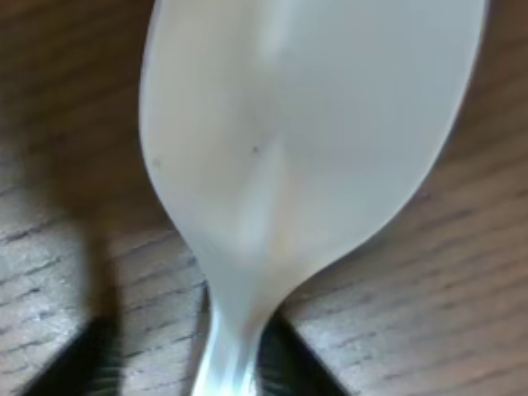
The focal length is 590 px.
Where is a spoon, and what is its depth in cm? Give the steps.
Position in the image: (318, 63)
Edges: (140, 120), (429, 169)
Size in the image = √((429 − 140)² + (169 − 120)²) = 293 px
Real size ≈ 4.0 cm
Distance from the camera = focal length × real size ÷ size in the image = 590 × 4.0 ÷ 293 = 8.1 cm
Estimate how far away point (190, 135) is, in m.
0.080
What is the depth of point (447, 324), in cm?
9.2
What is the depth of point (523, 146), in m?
0.081
